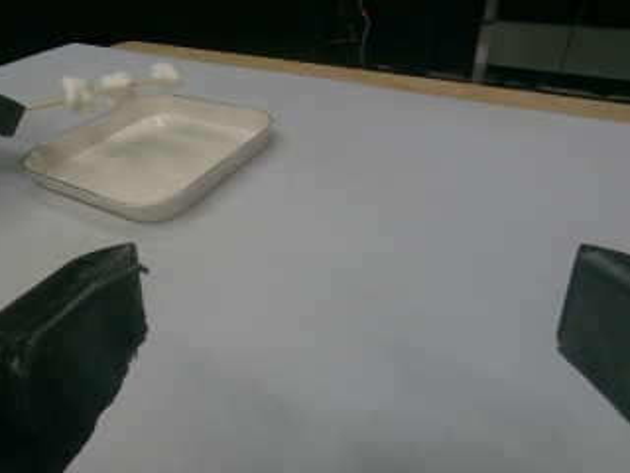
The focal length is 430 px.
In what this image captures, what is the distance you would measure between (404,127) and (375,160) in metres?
0.062

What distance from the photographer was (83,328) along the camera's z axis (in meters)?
0.065

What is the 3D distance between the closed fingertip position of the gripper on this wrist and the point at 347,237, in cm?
14.1

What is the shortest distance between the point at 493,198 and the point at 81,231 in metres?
0.264

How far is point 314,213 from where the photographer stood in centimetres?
27.2

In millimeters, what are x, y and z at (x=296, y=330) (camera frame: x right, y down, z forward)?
(-9, 44, 202)

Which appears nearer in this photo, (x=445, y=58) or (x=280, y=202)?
(x=280, y=202)

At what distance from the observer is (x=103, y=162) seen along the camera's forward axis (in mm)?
335

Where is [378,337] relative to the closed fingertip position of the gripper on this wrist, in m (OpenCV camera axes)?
(0.023, 0.040, 0.084)

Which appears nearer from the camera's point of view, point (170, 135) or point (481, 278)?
point (481, 278)

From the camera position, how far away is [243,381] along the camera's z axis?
7.15 inches

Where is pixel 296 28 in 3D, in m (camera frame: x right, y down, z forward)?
(-0.075, -0.834, 1.710)

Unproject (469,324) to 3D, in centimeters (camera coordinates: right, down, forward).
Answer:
(7.2, 4.1, 20.1)

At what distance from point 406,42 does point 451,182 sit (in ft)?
5.334

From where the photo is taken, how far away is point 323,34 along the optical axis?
5.709ft

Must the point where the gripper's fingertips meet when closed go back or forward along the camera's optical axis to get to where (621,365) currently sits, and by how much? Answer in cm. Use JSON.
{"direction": "back", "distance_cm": 3.7}

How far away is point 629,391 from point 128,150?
1.176 feet

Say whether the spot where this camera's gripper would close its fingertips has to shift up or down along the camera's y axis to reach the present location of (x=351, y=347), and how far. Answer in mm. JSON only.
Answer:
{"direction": "down", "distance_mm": 44}

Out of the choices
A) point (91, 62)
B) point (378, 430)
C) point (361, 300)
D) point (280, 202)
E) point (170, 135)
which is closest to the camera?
point (378, 430)

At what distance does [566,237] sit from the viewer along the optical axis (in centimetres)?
24.5

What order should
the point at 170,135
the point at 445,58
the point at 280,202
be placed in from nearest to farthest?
the point at 280,202
the point at 170,135
the point at 445,58

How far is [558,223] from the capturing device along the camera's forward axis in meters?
0.254

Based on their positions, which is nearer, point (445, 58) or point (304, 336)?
point (304, 336)

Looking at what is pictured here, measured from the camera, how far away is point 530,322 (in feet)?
0.656

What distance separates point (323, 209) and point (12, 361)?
0.229 m

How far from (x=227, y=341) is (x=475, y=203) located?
0.175 m

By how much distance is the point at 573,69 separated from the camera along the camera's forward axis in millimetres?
1483
